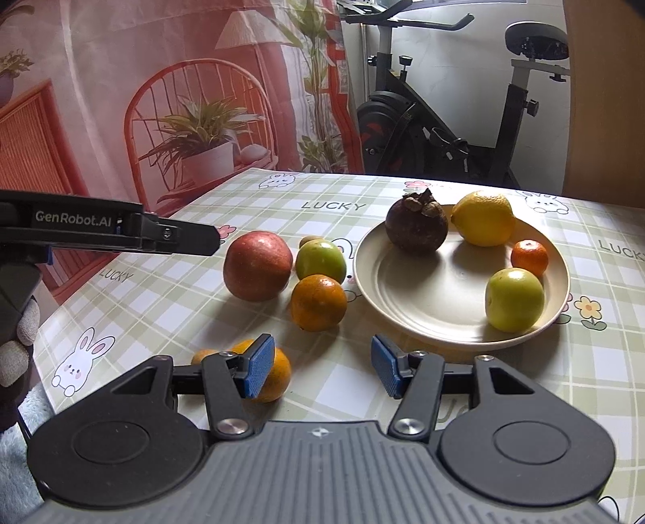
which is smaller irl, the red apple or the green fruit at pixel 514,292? green fruit
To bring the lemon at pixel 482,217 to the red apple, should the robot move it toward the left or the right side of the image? left
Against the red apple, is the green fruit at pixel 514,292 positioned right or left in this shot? right
